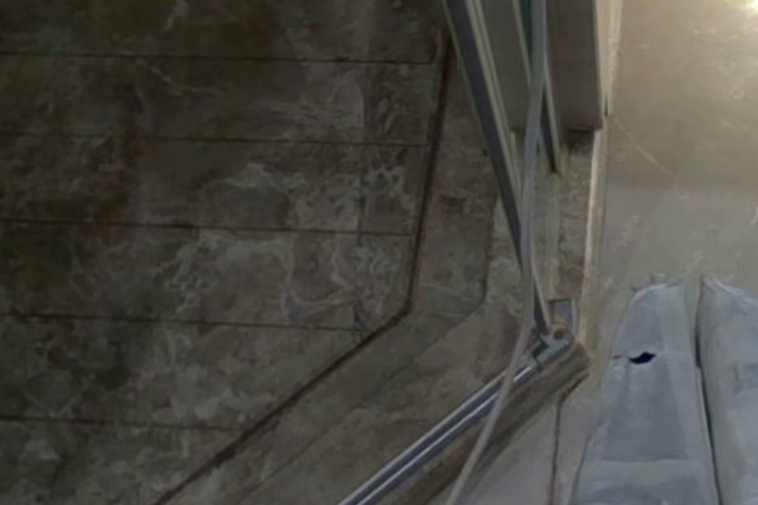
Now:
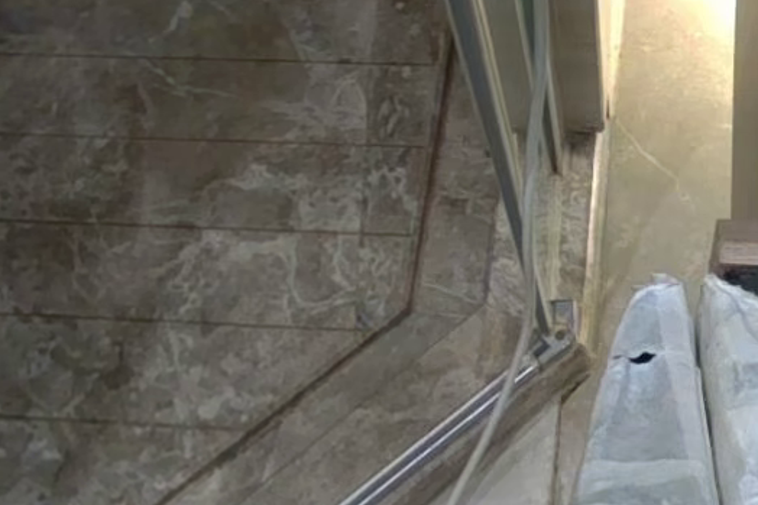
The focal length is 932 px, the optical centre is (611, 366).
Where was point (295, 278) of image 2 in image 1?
[293, 277]
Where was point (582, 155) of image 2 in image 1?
[580, 154]
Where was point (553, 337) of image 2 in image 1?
[551, 337]
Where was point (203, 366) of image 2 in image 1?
[200, 366]
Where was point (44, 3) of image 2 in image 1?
[40, 2]
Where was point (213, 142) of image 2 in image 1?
[210, 141]
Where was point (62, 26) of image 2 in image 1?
[59, 25]
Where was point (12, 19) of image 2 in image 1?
[8, 18]
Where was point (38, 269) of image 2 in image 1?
[35, 269]
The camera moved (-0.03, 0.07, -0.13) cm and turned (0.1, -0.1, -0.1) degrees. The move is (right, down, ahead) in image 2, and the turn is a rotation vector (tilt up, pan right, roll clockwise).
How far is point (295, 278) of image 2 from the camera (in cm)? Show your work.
In image 1: (293, 277)
Lens distortion: small
With the camera's turn undone = (293, 277) rotated by (-0.1, 0.1, 0.1) degrees = (295, 278)
Disparity in x = 295 - 295 = 0 px, too small to triangulate
Depth ≈ 67.7 cm
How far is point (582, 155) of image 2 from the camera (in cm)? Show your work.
In image 1: (580, 154)
Lens distortion: small
With the camera's turn undone = (580, 154) rotated by (-0.1, 0.1, 0.1) degrees = (582, 156)
Disparity in y = 156 - 155 = 1 px, too small to triangulate
Depth ≈ 70.1 cm
